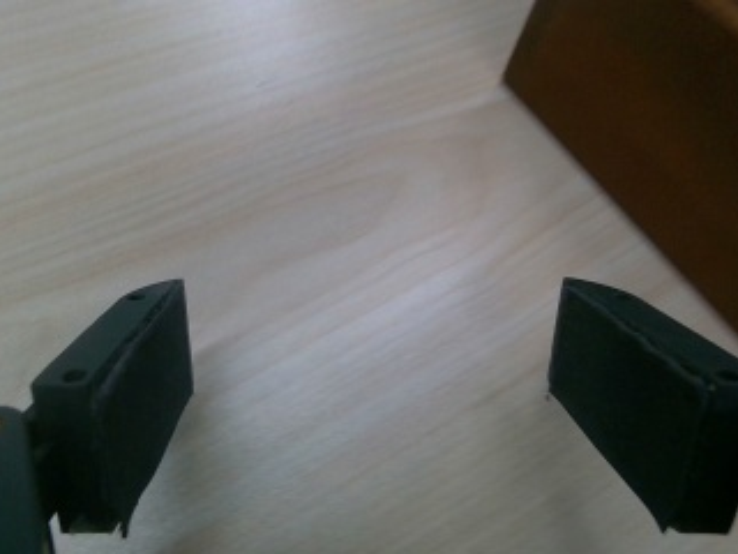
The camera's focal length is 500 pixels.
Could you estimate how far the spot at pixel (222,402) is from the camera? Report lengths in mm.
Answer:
111 mm.
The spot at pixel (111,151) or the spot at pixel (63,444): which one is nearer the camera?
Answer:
The spot at pixel (63,444).
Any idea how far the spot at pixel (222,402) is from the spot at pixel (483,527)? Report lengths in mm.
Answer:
62 mm.
